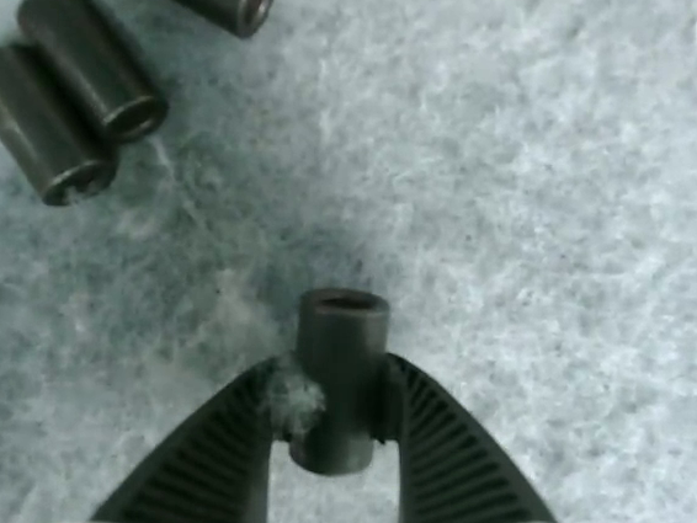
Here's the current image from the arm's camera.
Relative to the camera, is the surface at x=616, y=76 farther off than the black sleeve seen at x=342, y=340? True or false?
True.
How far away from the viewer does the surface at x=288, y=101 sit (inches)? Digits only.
5.5
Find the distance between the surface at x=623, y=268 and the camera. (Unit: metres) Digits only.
0.140
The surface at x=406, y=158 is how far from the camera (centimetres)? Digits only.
14.0
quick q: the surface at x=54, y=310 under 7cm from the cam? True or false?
False.
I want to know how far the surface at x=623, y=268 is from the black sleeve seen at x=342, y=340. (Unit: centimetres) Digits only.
7.9
